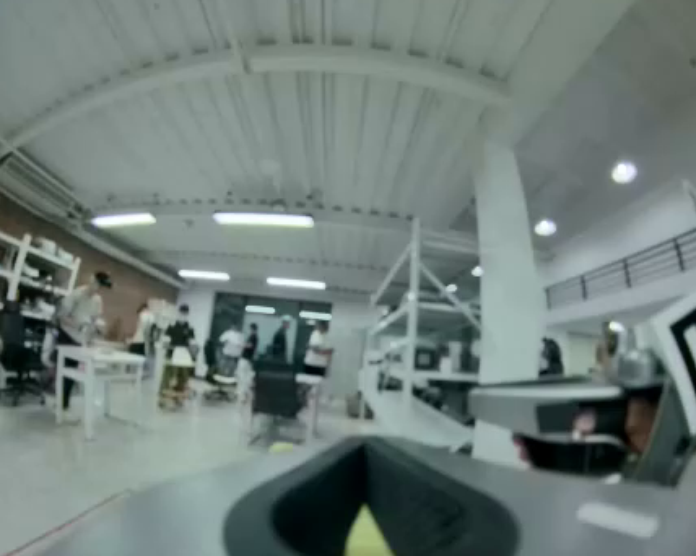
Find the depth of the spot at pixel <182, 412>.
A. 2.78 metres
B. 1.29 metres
A. 2.78 metres
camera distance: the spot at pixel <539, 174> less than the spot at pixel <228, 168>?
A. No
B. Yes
B. Yes
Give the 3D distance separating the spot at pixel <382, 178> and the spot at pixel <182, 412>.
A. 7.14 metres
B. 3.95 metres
B. 3.95 metres
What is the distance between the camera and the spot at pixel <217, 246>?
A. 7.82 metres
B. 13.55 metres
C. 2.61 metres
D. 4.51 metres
D. 4.51 metres
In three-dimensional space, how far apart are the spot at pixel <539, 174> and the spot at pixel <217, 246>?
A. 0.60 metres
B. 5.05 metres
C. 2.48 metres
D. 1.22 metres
B. 5.05 metres
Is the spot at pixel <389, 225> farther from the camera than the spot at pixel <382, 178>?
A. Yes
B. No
A. Yes
